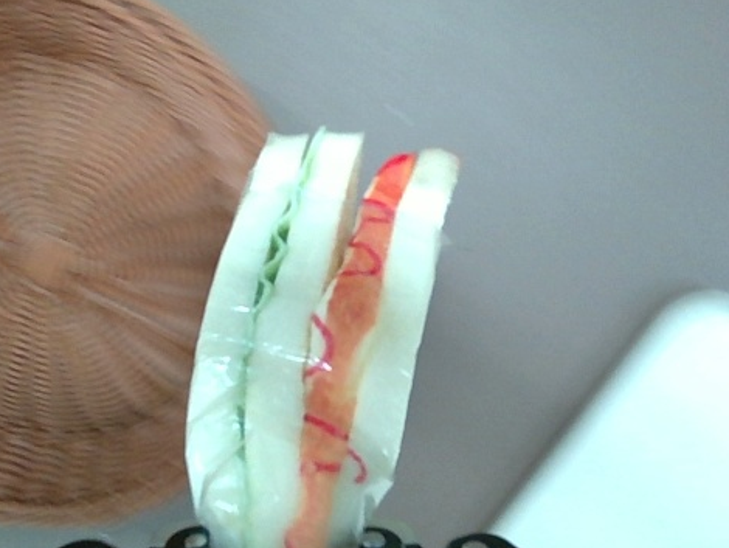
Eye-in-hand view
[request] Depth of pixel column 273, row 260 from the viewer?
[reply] 12.2 cm
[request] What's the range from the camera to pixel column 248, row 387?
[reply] 11.4 cm
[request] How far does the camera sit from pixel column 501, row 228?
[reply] 34.4 cm
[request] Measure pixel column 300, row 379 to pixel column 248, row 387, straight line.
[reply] 1.0 cm
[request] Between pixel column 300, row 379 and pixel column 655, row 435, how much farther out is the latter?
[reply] 25.2 cm
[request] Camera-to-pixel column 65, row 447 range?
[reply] 34.6 cm
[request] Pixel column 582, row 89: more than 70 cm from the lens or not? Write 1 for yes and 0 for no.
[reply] 0
